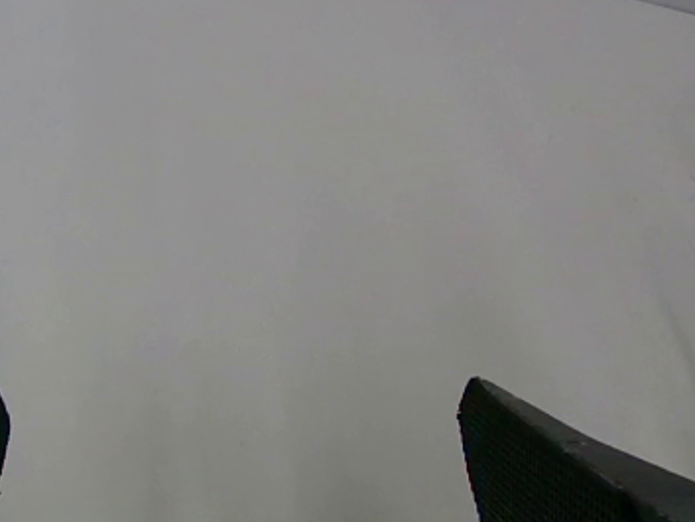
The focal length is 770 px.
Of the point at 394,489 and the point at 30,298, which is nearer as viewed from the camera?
the point at 30,298

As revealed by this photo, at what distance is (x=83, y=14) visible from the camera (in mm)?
488

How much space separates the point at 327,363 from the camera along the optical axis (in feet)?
1.410

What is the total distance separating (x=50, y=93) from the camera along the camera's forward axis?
44.5 centimetres

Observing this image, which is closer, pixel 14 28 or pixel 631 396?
pixel 14 28

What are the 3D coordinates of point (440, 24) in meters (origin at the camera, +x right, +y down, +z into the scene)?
(0.072, -0.188, 0.643)

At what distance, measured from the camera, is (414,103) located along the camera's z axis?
1.895ft

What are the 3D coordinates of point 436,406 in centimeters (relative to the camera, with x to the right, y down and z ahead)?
(5.0, 8.4, 44.6)

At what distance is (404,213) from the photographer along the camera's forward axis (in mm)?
516

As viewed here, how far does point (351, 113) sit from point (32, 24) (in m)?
0.218

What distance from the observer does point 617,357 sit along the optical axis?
53.0 cm

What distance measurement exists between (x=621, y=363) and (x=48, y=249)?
1.216ft

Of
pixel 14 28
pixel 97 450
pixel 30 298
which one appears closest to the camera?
pixel 97 450

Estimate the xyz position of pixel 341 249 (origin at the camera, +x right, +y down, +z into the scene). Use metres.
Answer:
(-0.005, -0.007, 0.477)

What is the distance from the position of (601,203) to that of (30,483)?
0.457 metres

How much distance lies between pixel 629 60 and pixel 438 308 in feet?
1.237

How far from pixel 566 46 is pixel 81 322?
1.653ft

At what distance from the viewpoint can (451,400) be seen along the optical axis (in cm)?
45.4

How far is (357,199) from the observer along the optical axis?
0.504m

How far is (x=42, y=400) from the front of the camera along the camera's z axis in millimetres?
350

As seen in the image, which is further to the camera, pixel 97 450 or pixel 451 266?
pixel 451 266

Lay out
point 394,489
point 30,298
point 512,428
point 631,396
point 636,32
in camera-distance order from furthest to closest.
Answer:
point 636,32 → point 631,396 → point 394,489 → point 30,298 → point 512,428

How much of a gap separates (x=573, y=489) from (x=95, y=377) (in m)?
0.309
